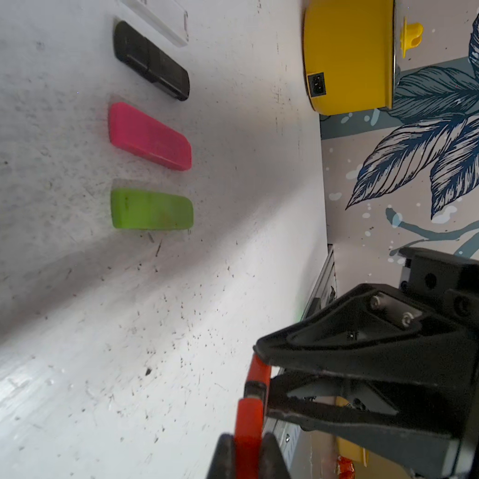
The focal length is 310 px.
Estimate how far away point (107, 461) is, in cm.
14.8
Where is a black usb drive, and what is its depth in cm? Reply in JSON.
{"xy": [137, 52], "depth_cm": 15.2}
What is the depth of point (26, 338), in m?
0.114
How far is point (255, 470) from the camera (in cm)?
8.8
